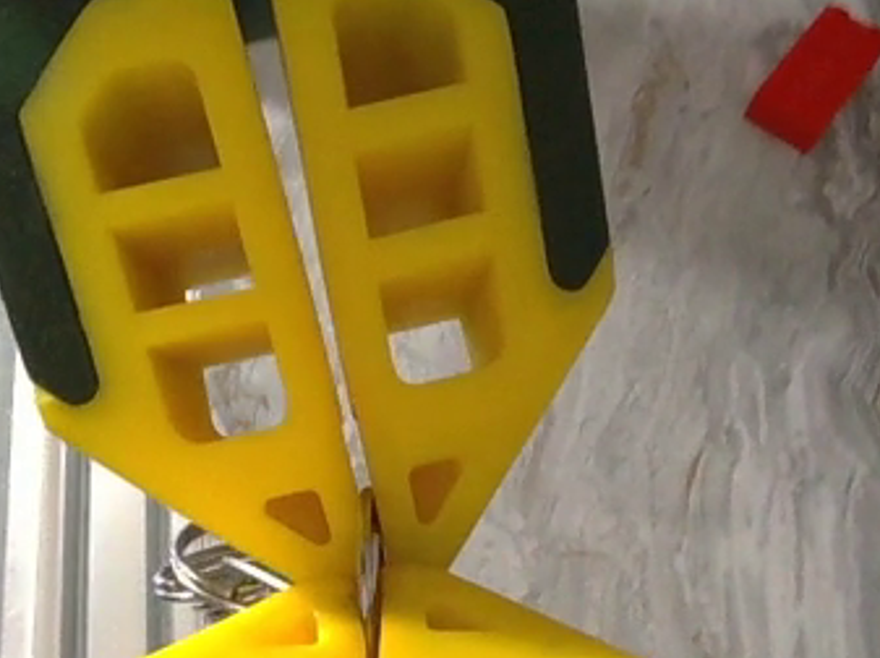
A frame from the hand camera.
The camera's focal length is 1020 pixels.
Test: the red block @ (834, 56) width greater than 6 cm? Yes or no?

No

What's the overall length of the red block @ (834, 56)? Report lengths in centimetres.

Around 6.5 cm

